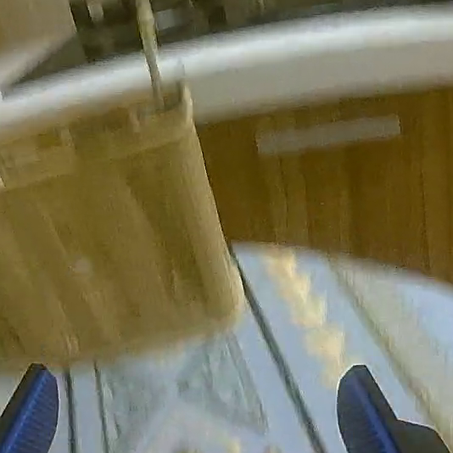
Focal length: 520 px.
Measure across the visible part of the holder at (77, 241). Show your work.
True size ≈ 16.2 cm
Opposite edges: (30, 127), (96, 364)
Size in the image = √((96 - 30)² + (364 - 127)²) = 246 px
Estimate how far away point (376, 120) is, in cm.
48.5
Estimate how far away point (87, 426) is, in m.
0.301
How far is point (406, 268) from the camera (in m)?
0.598
